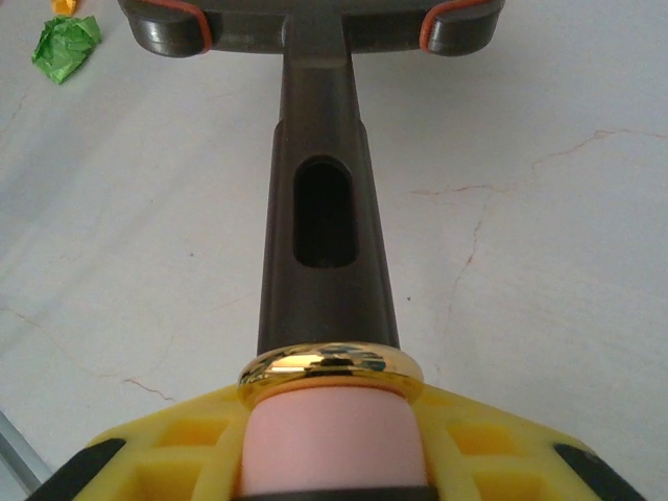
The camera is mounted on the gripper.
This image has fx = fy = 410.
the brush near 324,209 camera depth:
8 cm
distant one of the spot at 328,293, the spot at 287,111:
the spot at 287,111
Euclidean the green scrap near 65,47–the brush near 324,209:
41 cm
